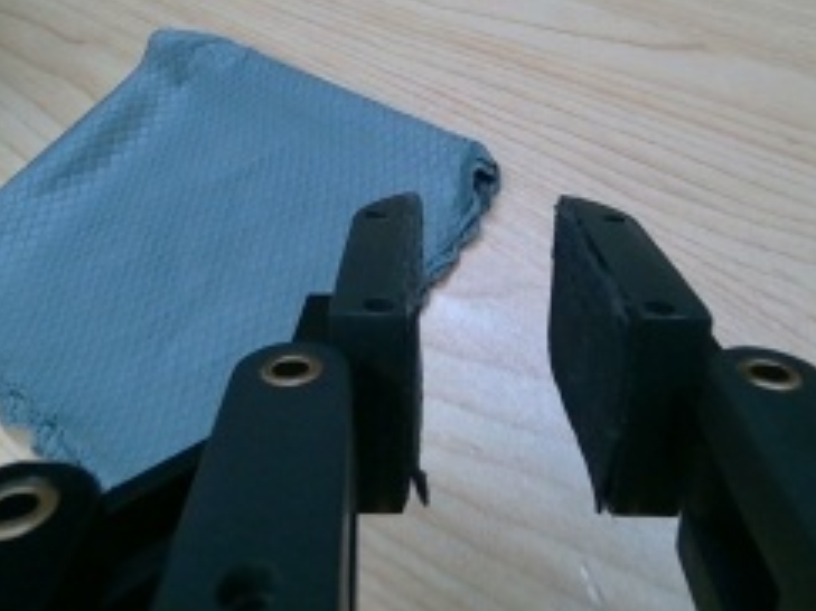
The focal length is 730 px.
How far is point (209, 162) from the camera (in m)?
0.211
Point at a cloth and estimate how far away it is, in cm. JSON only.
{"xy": [136, 263], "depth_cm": 18.9}
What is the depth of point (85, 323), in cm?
18.0
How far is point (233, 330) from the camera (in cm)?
17.5
